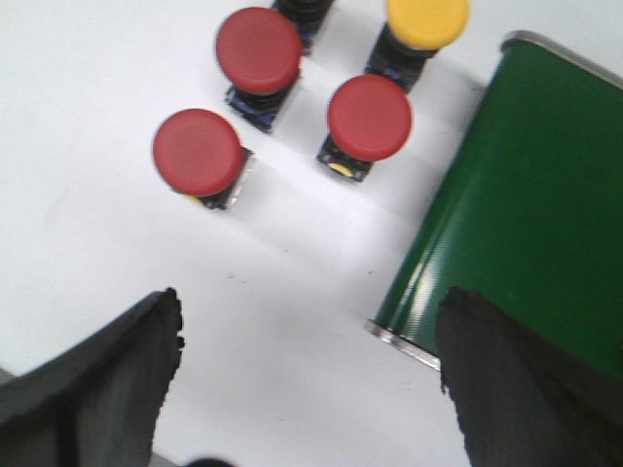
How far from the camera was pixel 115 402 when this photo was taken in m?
0.084

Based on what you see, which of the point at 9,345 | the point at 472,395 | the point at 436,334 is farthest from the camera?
the point at 9,345

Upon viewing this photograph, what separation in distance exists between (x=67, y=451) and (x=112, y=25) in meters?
0.273

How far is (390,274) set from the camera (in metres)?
0.283

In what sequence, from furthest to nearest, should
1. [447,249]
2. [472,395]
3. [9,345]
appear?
1. [9,345]
2. [447,249]
3. [472,395]

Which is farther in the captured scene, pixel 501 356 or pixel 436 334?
pixel 436 334

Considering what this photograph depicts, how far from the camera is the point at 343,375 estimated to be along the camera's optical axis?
27.8 cm

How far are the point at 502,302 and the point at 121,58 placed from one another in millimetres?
246

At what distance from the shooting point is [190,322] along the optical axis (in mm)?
275

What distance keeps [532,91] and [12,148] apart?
280mm

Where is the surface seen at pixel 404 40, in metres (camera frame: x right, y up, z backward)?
(0.042, 0.078, -0.218)

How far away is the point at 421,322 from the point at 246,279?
0.110 m

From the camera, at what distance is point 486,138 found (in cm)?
22.1

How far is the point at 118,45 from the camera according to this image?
28.3 centimetres

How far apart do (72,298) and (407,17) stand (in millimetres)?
231

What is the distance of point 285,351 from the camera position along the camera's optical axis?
0.908 ft

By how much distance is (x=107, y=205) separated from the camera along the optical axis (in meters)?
0.277

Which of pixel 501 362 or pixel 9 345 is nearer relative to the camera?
pixel 501 362

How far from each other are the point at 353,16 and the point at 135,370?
0.256m

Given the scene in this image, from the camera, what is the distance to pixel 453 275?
0.214 meters

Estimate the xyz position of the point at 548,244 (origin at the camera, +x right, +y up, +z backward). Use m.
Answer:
(0.107, -0.015, -0.218)

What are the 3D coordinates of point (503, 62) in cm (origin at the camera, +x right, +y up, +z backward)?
(9.1, 7.1, -23.0)
